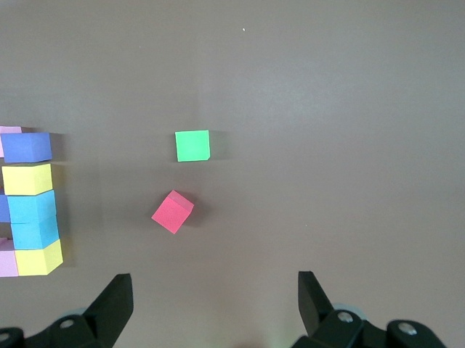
<question>how far to the green cube at (192, 143) from gripper tips in each direction
[A] 2.7 inches right, 3.0 inches down and 16.2 inches forward
[B] 2.7 inches left, 3.0 inches down and 16.2 inches forward
[C] 2.7 inches left, 3.0 inches up and 16.2 inches forward
[D] 2.7 inches right, 3.0 inches up and 16.2 inches forward</question>
<answer>[C]</answer>
<question>The red cube at (175, 209) sideways from the fingers: how far?
[A] 4.2 inches left
[B] 4.2 inches right</question>
<answer>[A]</answer>
<question>How far does the camera sit from the red cube at (175, 209)?
[A] 6.6 inches
[B] 43.1 inches
[C] 23.0 inches
[D] 12.3 inches</question>
<answer>[C]</answer>
